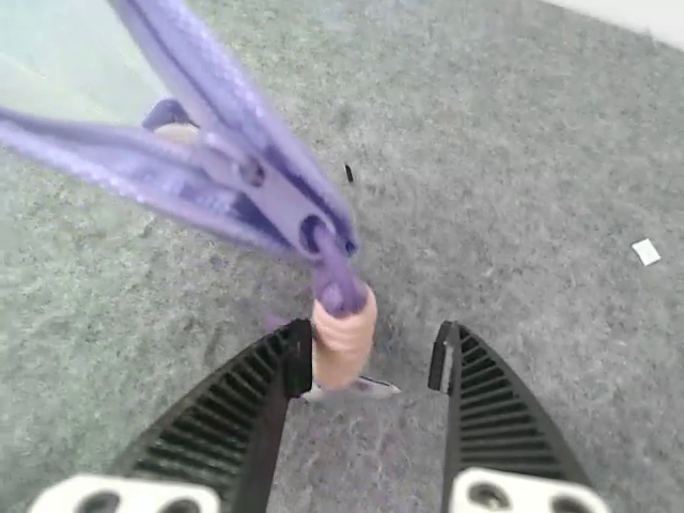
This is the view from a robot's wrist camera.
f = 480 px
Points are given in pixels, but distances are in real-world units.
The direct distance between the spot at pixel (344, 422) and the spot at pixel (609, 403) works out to 12.7 cm.
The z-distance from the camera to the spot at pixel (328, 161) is 31.8 cm.
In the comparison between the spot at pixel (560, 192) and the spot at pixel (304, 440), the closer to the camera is the spot at pixel (304, 440).
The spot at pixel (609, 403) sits 23.3 cm from the camera.
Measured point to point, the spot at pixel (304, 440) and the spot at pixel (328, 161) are 17.2 cm apart.
